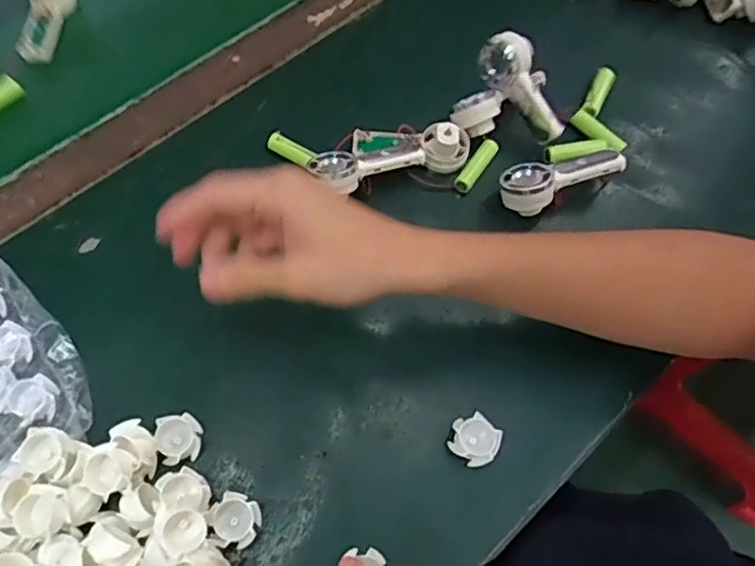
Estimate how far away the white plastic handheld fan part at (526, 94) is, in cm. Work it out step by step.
Endpoints: (505, 31), (549, 142)
Real span: about 9.5 cm
Span in the image = sqrt((549 - 505)^2 + (142 - 31)^2) = 119 px
Focal length: about 630 px
Depth = focal length * real span / span in the image = 630 * 9.5 / 119 = 50.3 cm
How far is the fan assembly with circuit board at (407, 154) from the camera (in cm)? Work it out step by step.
Endpoints: (307, 170), (469, 137)
Real span: about 13.1 cm
Span in the image = sqrt((469 - 307)^2 + (170 - 137)^2) = 165 px
Depth = focal length * real span / span in the image = 630 * 13.1 / 165 = 50.0 cm
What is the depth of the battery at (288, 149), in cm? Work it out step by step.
Endpoints: (268, 137), (310, 162)
Real span: about 3.9 cm
Span in the image = sqrt((310 - 268)^2 + (162 - 137)^2) = 49 px
Depth = focal length * real span / span in the image = 630 * 3.9 / 49 = 50.1 cm
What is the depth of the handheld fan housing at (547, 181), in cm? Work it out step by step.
Endpoints: (505, 208), (616, 151)
Real span: about 9.6 cm
Span in the image = sqrt((616 - 505)^2 + (208 - 151)^2) = 125 px
Depth = focal length * real span / span in the image = 630 * 9.6 / 125 = 48.4 cm
